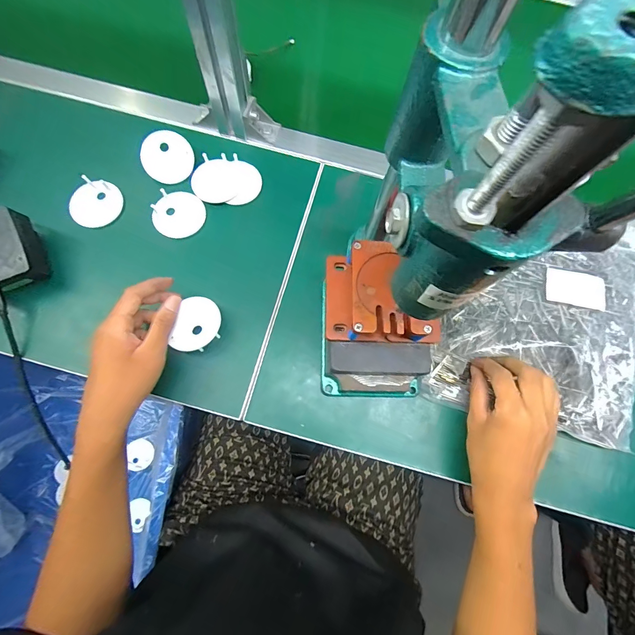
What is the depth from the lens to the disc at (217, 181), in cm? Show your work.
Edge pixels: (190, 181), (238, 181)
Actual size across the line of sight ≈ 6.1 cm
Size in the image = 238 − 190 = 48 px
Focal length ≈ 340 px
Depth = focal length × actual size ÷ size in the image = 340 × 6.1 ÷ 48 = 43.2 cm
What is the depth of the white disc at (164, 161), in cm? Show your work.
Edge pixels: (167, 130), (167, 185)
Actual size across the line of sight ≈ 7.0 cm
Size in the image = 185 − 130 = 55 px
Depth = focal length × actual size ÷ size in the image = 340 × 7.0 ÷ 55 = 43.3 cm
